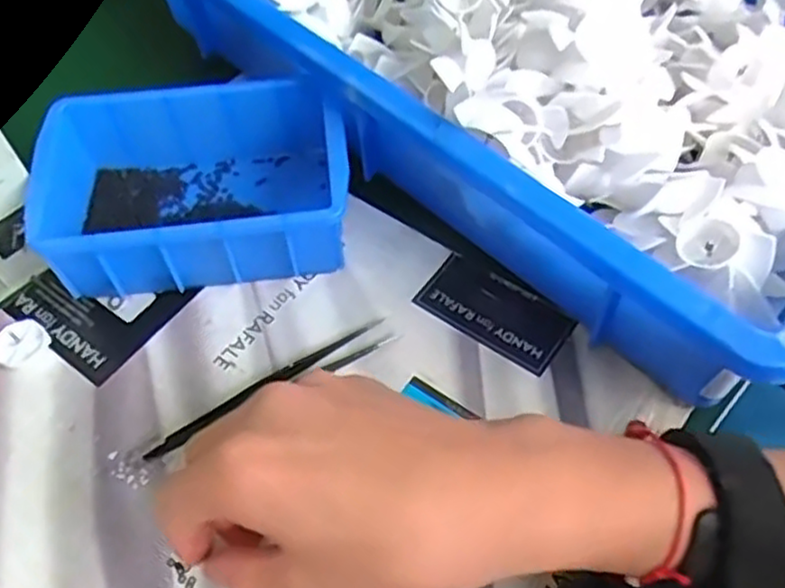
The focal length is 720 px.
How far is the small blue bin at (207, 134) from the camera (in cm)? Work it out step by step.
Edges: (24, 203), (348, 172)
True size parallel to the image plane ≈ 16.5 cm
Apparent size = √((348 - 24)² + (203 - 172)²) = 325 px
Depth = focal length · true size / apparent size = 720 · 16.5 / 325 = 36.6 cm
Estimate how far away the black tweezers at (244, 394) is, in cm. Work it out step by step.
Edges: (146, 459), (390, 334)
True size parallel to the image plane ≈ 12.6 cm
Apparent size = √((390 - 146)² + (459 - 334)²) = 274 px
Depth = focal length · true size / apparent size = 720 · 12.6 / 274 = 33.1 cm
